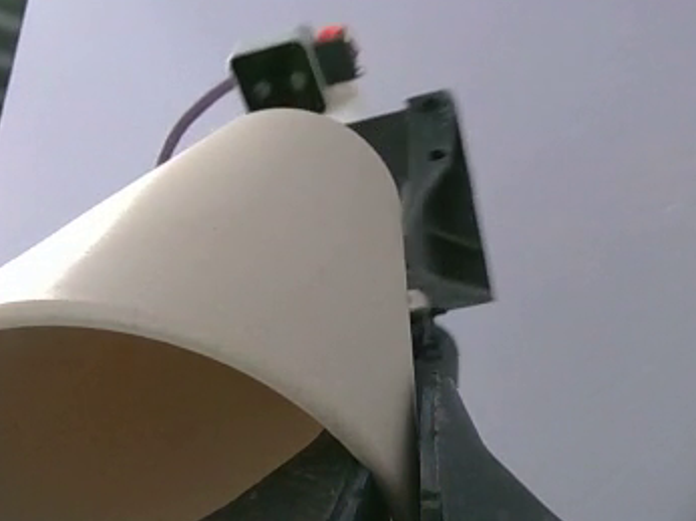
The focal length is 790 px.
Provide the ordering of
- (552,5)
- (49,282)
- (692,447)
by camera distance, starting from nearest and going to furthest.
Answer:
(49,282)
(552,5)
(692,447)

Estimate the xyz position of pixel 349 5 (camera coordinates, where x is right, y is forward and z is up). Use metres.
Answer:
(0.003, 0.811, 0.257)

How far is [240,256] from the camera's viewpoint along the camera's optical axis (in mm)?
114

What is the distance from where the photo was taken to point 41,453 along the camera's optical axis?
0.483ft

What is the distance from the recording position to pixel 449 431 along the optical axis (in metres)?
0.106

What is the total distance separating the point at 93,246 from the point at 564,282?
773 millimetres

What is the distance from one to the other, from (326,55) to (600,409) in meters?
0.606

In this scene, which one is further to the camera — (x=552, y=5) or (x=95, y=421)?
(x=552, y=5)

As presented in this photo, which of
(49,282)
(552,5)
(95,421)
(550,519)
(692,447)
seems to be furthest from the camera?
(692,447)

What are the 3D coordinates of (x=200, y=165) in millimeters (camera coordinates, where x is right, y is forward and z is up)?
(-26, 144, 17)

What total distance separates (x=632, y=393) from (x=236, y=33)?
569 millimetres

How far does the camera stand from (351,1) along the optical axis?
81.0cm

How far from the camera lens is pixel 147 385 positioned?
6.63 inches

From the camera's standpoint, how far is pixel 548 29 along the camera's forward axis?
800 mm

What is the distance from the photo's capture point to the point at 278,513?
0.081m

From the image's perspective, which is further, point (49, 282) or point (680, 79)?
point (680, 79)

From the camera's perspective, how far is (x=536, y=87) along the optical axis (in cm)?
80.9

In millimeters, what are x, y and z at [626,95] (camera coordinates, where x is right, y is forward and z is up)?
(290, 803, 172)

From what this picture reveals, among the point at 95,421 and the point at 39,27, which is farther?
the point at 39,27

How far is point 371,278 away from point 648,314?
30.42 inches

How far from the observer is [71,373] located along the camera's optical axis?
155 mm

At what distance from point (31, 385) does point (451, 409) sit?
3.06 inches

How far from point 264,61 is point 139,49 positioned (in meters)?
0.484
